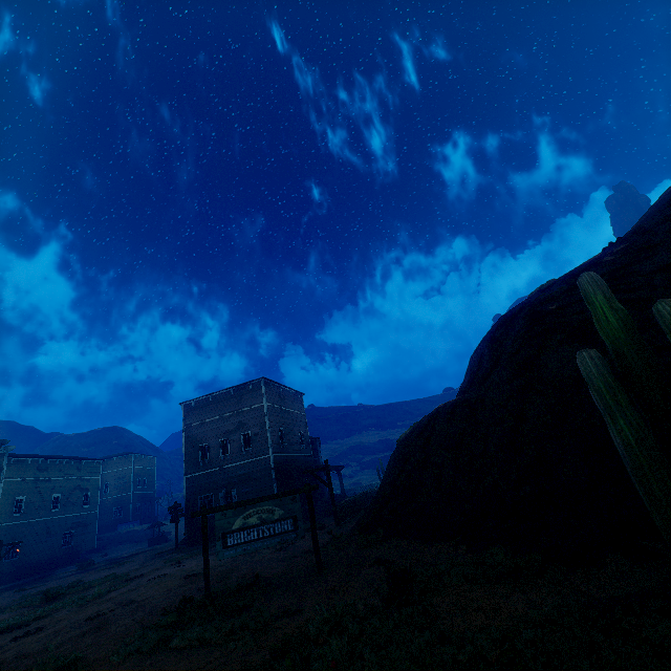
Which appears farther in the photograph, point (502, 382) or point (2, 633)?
point (2, 633)

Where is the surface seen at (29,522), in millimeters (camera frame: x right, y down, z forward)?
(-31029, 19000, 34062)

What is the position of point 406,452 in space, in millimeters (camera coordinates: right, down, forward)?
(2627, 4339, 12453)

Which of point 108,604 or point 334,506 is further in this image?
point 334,506

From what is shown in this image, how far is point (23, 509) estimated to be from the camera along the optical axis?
33.8 meters

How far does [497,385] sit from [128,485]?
6331cm

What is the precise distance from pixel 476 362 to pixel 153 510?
6631 centimetres

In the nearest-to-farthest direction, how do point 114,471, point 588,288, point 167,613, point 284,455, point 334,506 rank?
point 588,288, point 167,613, point 334,506, point 284,455, point 114,471

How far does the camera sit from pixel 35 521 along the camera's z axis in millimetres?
34562

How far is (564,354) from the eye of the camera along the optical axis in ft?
25.7

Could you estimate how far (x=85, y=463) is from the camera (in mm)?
41938

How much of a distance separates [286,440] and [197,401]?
851 centimetres

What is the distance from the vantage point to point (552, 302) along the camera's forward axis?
32.1ft

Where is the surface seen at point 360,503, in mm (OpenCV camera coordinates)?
(1557, 10635, 21203)

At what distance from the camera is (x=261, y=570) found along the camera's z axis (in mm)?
11078

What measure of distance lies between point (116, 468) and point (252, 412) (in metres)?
43.6

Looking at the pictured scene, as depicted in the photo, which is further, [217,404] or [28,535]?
[28,535]

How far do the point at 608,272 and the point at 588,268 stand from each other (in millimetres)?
1379

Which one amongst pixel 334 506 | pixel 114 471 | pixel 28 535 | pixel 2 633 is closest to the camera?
pixel 2 633

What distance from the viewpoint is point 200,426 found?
92.6 feet

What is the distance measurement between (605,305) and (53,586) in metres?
29.0

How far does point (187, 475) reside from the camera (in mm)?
27141

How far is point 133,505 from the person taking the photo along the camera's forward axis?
2116 inches
